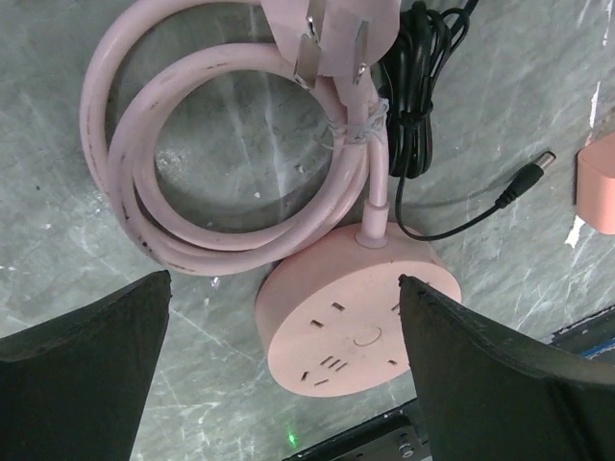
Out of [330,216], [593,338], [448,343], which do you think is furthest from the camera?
[593,338]

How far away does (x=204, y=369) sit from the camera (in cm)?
22.9

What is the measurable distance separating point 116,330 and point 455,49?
14.3 cm

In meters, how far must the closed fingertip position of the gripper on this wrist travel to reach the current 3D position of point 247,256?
0.026

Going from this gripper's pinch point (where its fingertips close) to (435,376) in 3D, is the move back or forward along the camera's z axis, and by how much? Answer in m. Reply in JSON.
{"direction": "back", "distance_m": 0.042}

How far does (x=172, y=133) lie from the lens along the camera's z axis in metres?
0.142

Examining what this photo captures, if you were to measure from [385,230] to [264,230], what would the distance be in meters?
0.052

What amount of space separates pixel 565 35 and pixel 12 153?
20.7 cm

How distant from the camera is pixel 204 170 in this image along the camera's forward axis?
0.507 ft

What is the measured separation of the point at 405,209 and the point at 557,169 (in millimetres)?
84

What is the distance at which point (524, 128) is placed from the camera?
0.188 meters

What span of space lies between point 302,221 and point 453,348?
0.289ft

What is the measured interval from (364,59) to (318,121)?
44 mm

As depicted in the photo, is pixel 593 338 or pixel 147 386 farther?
pixel 593 338

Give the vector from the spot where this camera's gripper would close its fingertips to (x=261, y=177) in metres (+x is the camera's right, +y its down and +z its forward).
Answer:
(-0.009, -0.039, 0.015)

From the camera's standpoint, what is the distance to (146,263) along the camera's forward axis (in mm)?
173

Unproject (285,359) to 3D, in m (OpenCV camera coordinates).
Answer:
(-0.010, 0.061, 0.194)

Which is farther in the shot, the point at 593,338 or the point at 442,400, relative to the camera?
the point at 593,338

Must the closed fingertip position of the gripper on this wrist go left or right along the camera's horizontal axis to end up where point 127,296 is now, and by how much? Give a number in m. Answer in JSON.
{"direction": "left", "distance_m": 0.041}

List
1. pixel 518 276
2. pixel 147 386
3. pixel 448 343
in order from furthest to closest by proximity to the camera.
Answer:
pixel 518 276 > pixel 147 386 > pixel 448 343

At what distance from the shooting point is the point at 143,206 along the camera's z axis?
5.64 inches

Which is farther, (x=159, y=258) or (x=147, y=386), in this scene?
(x=159, y=258)

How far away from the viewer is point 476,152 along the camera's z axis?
0.188 meters

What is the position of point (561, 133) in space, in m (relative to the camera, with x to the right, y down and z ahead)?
(0.120, -0.046, 0.197)

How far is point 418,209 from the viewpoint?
0.201 meters

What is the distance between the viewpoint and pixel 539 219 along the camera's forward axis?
0.233 metres

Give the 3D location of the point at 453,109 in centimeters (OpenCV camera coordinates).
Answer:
(6.0, -4.9, 17.1)
